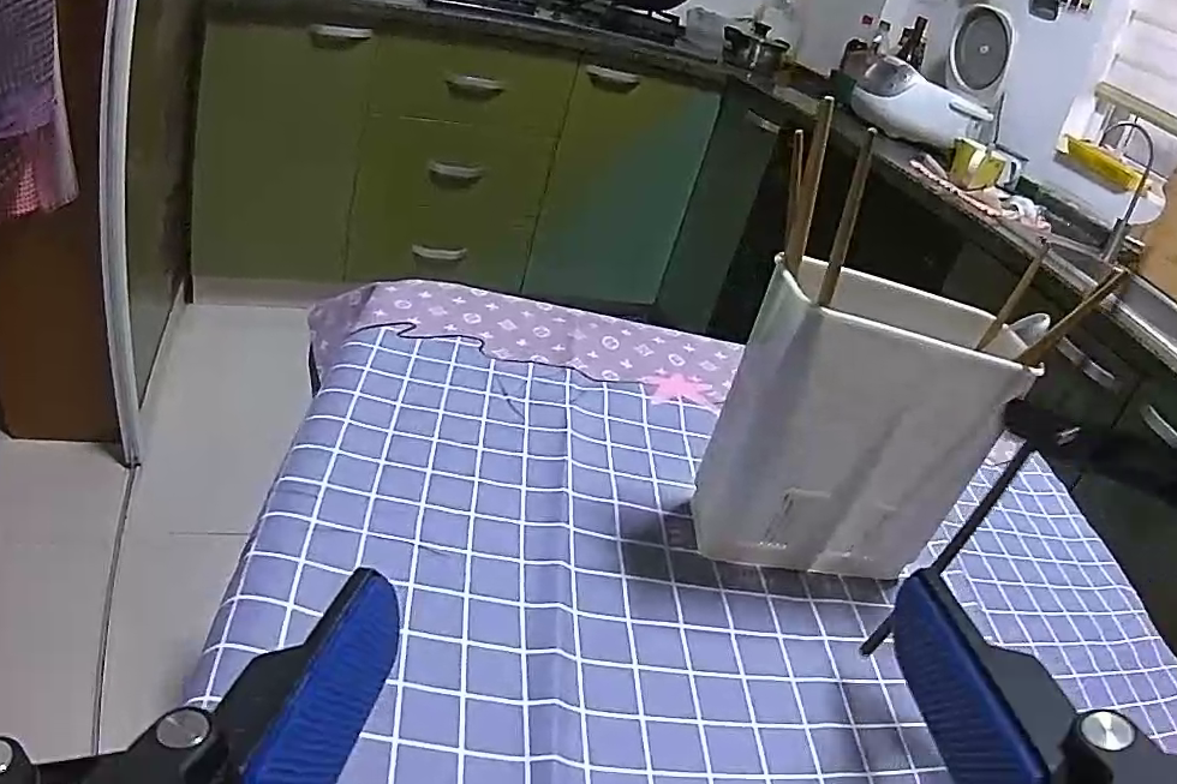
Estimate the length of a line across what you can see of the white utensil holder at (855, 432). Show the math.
Physical size: about 16.4 cm
Edges: (813, 570), (919, 292)
Size in the image = sqrt((919 - 813)^2 + (570 - 292)^2) = 298 px
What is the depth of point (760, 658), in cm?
34.5
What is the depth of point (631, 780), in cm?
27.0
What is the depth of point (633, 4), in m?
1.772
